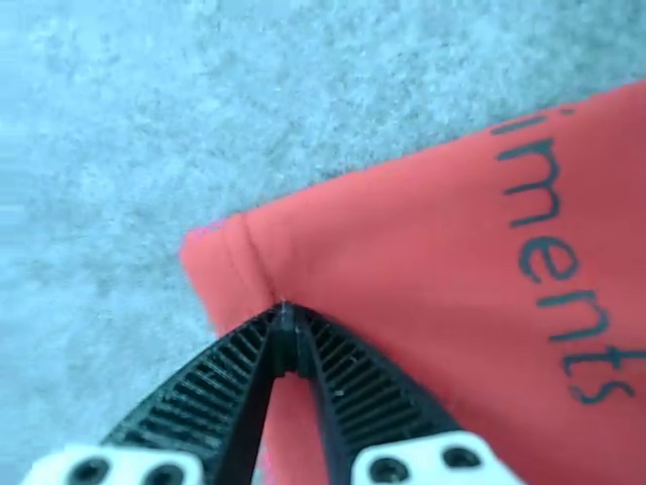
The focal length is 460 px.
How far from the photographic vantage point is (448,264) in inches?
4.44

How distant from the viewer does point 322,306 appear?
0.124 metres

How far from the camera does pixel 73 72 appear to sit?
0.143m

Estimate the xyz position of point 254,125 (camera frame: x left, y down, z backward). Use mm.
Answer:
(16, -32, -130)

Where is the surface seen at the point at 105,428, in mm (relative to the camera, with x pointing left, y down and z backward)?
(64, 59, -143)

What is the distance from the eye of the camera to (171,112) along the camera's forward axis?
0.136 m

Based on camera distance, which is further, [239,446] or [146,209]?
[146,209]

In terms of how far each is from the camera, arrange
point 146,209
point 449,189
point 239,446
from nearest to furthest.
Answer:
point 239,446 → point 449,189 → point 146,209

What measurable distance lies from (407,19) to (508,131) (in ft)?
0.129

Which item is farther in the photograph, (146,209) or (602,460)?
(146,209)

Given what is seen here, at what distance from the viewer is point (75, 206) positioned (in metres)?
0.144

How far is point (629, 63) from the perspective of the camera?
107 millimetres

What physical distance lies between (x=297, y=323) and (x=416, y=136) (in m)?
0.057

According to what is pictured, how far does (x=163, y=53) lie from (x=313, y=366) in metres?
0.100

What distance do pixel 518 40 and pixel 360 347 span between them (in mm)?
83

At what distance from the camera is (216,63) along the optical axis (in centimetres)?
13.2

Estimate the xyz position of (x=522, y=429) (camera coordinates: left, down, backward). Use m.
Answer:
(-0.050, 0.046, -0.110)

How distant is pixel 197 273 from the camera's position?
0.133 meters

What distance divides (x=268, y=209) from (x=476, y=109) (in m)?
0.059

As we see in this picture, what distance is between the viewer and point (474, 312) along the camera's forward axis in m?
0.112

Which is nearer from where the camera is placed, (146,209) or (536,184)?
(536,184)

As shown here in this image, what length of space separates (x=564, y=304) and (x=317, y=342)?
0.058 m

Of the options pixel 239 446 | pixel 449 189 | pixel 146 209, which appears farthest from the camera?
pixel 146 209
